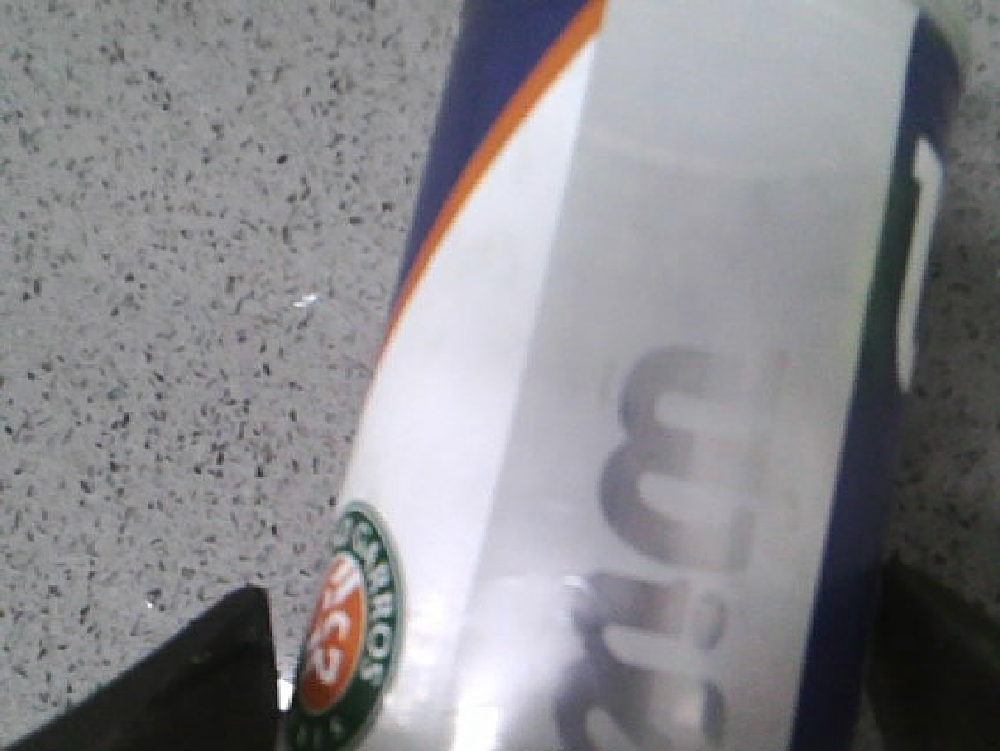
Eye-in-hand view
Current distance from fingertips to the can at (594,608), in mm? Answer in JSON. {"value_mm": 28}
